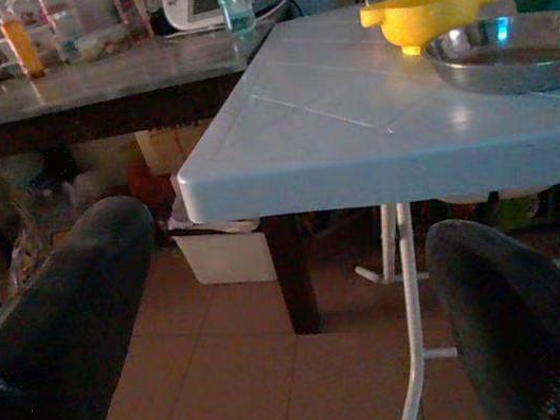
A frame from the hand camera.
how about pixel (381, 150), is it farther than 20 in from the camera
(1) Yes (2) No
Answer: (2)
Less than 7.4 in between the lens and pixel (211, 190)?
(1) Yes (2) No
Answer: (2)
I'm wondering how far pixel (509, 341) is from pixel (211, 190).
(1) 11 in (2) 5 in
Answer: (1)
